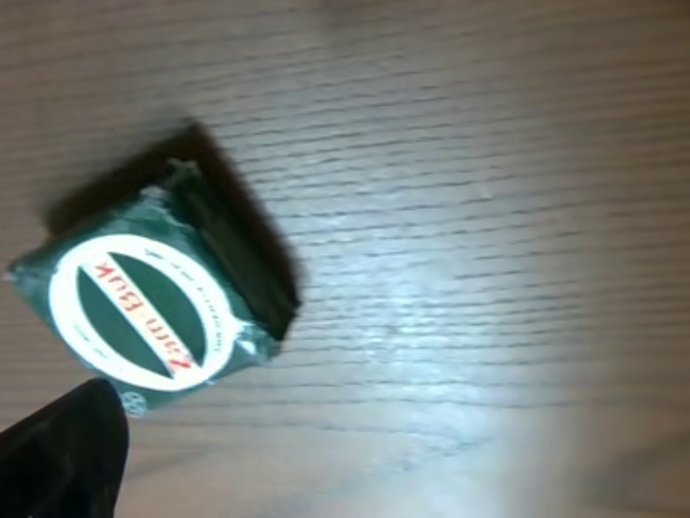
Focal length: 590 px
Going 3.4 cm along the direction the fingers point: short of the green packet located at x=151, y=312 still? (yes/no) Yes
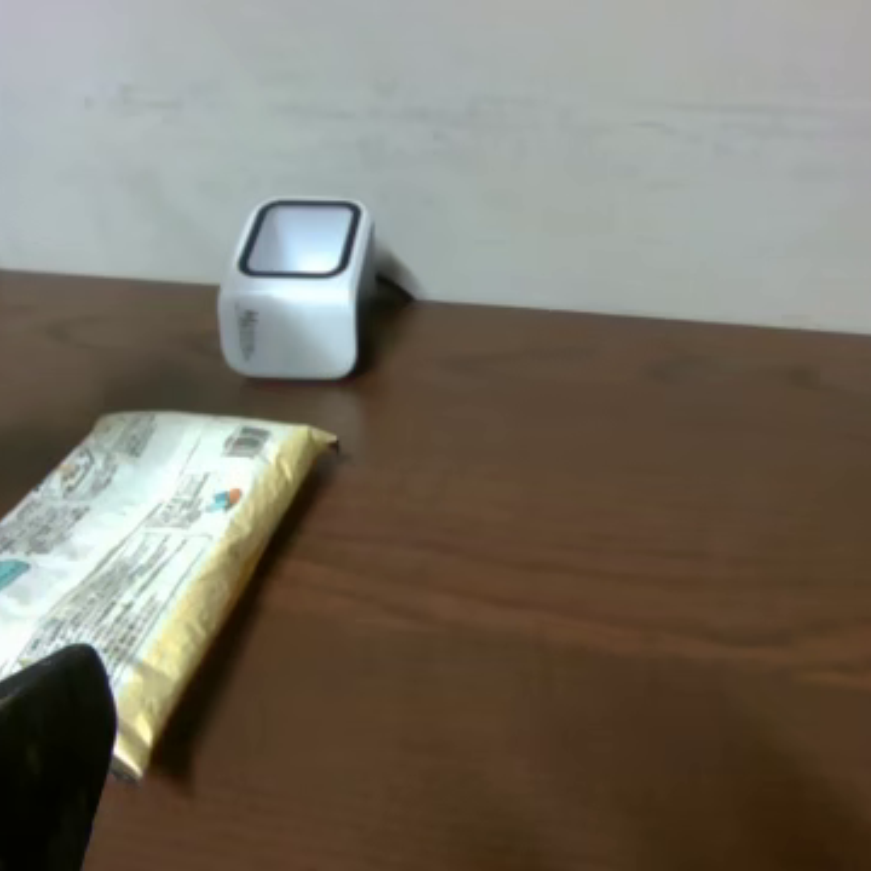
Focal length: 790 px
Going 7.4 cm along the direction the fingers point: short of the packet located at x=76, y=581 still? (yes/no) Yes
